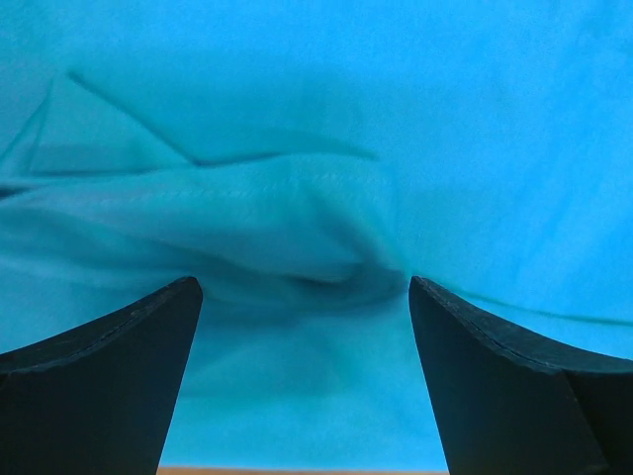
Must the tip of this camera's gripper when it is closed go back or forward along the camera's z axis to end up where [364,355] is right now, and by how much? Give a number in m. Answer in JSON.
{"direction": "forward", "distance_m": 0.033}

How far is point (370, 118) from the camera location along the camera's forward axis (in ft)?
0.51

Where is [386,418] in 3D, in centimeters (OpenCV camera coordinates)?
(3.4, 8.8, 19.4)

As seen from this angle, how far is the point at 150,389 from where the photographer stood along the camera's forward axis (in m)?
0.11

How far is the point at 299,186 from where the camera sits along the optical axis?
5.86 inches

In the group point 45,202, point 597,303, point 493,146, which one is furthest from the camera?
point 597,303

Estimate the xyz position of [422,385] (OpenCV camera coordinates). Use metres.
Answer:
(0.052, 0.071, 0.193)

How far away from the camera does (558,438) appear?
6.2 centimetres

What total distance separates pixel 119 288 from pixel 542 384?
147 mm

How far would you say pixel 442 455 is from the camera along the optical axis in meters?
0.21

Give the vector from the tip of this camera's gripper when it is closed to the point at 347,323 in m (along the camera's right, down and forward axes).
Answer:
(0.019, 0.020, 0.028)

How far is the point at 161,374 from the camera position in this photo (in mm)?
116

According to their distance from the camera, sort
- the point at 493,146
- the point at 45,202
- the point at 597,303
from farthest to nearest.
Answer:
the point at 597,303, the point at 493,146, the point at 45,202

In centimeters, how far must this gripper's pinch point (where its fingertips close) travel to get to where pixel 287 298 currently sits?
1.8

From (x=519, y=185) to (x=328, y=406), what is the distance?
5.37 inches

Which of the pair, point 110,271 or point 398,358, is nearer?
point 110,271

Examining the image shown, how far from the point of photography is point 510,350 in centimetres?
7.8

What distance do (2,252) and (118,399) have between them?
0.09 metres

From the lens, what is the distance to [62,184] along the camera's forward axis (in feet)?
0.44

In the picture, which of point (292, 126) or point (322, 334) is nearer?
point (292, 126)

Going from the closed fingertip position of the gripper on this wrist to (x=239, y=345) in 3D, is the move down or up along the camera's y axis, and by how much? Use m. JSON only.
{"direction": "down", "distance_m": 0.029}

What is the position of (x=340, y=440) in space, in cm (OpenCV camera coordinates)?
(1.1, 9.8, 19.2)

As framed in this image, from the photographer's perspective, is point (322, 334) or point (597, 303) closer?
point (322, 334)

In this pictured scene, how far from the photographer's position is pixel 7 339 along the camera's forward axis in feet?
0.49

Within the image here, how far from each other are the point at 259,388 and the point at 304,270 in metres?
0.06

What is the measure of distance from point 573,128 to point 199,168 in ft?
0.54

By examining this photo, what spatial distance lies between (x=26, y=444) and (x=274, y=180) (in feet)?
0.35
